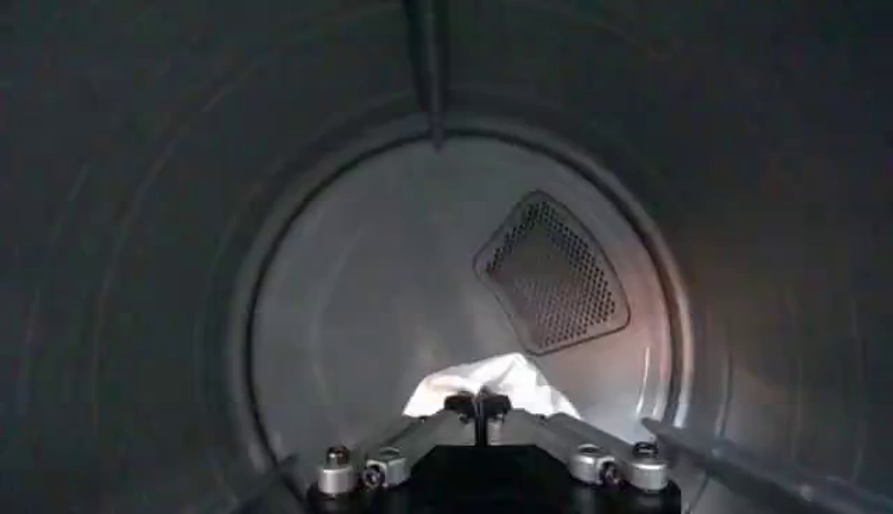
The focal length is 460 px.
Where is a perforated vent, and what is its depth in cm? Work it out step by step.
Pixel: (553, 274)
Opposite edges: (509, 215), (589, 338)
Span in the image = √((589 − 509)² + (338 − 215)²) = 147 px
Physical span ≈ 21.8 cm
Distance from the camera = focal length × physical span ÷ span in the image = 460 × 21.8 ÷ 147 = 68.2 cm
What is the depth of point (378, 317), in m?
0.71
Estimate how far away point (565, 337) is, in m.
0.69
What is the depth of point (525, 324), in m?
0.70
